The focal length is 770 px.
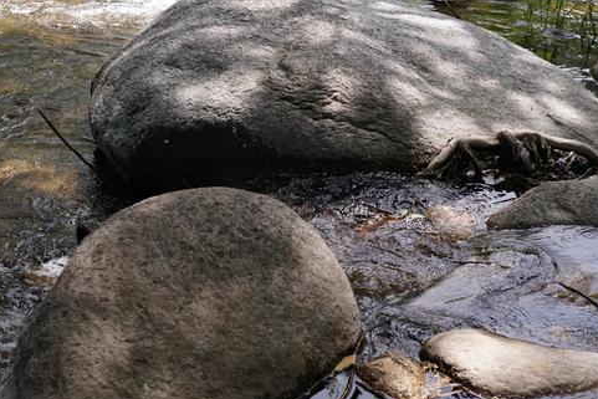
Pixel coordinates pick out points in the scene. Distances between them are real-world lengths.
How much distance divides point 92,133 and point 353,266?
6.52 feet

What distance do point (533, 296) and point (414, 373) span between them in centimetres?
82

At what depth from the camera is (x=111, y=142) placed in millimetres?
4396

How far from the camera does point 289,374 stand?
8.97ft

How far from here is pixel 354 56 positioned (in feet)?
15.2

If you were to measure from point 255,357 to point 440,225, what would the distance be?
164cm

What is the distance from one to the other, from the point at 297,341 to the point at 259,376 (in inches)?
7.7

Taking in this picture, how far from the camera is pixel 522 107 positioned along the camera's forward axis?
15.8 ft

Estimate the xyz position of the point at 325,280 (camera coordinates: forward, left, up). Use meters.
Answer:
(2.95, -0.10, -0.31)

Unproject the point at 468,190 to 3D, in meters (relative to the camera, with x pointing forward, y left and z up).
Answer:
(4.39, -0.96, 0.05)

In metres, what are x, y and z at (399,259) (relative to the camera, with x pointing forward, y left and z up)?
(3.70, -0.48, -0.29)

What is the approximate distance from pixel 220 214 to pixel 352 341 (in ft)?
2.31

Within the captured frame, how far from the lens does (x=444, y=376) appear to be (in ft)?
9.24

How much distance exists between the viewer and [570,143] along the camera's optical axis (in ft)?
14.9

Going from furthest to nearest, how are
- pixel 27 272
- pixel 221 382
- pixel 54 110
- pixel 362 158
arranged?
pixel 54 110, pixel 362 158, pixel 27 272, pixel 221 382

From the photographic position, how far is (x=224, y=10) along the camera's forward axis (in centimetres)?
499

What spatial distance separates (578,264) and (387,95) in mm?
1502

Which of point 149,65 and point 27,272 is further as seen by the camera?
point 149,65

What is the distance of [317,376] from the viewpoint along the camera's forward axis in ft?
9.23

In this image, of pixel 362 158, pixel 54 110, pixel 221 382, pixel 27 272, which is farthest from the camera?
pixel 54 110

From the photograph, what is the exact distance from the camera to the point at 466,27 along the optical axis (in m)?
5.52

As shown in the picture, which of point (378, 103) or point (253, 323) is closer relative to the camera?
point (253, 323)
